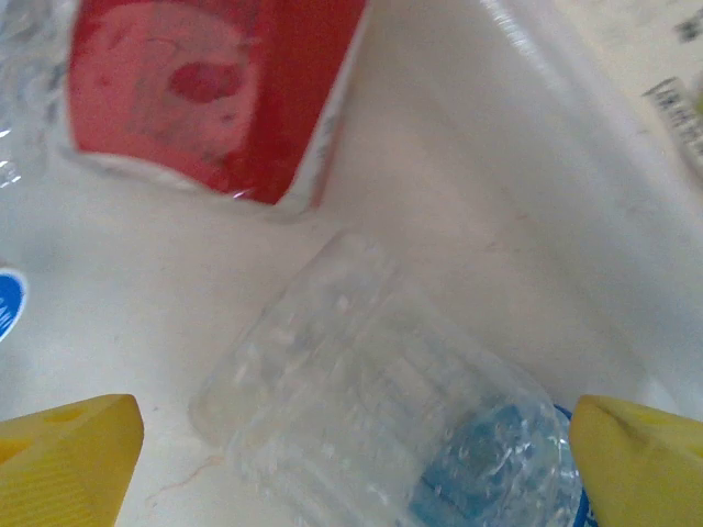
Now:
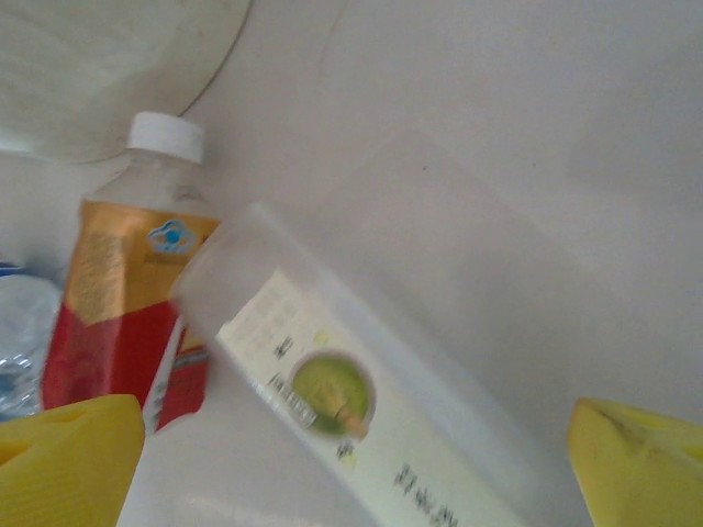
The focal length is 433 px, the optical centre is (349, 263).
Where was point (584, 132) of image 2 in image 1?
out of view
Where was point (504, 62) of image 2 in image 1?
out of view
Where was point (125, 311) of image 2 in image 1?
out of view
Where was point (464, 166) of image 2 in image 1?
out of view
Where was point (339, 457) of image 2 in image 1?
out of view
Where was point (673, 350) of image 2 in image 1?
out of view
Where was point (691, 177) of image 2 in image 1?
out of view
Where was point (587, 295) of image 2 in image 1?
out of view
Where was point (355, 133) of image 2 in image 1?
out of view
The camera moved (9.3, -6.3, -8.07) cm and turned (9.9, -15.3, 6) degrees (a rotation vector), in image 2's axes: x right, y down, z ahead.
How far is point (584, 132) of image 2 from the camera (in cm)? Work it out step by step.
Match in image 1: out of view, so can't triangulate
Estimated depth ≈ 16.8 cm
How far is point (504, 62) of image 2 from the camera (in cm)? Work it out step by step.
Match in image 1: out of view, so can't triangulate
Estimated depth ≈ 17.8 cm
